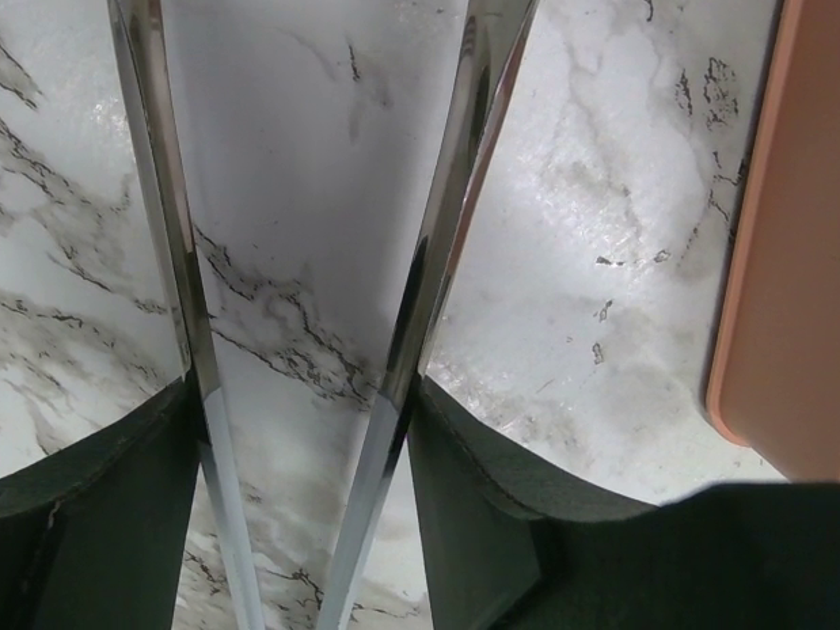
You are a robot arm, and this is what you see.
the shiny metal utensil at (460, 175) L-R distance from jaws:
35 millimeters to the right
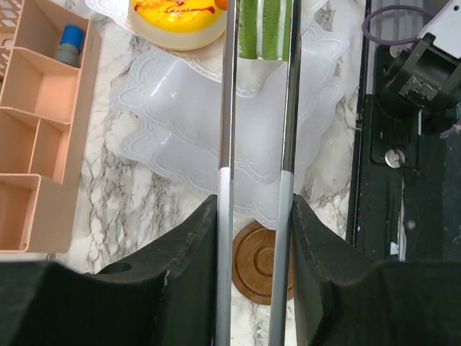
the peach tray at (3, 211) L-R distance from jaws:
314 millimeters to the left
